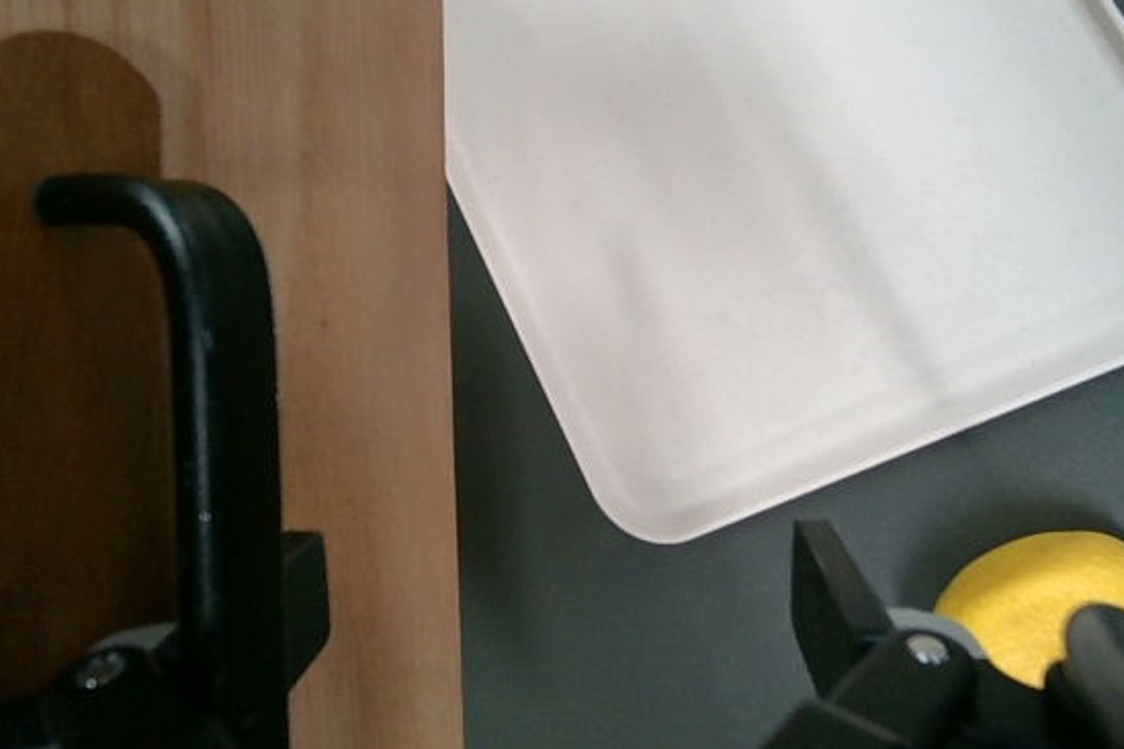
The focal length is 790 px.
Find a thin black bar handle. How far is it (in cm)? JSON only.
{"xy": [197, 236], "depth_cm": 10.2}
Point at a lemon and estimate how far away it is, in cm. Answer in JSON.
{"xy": [1016, 598], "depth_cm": 26.1}
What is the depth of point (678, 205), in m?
0.345
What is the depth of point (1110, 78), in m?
0.278
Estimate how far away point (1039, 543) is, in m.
0.274
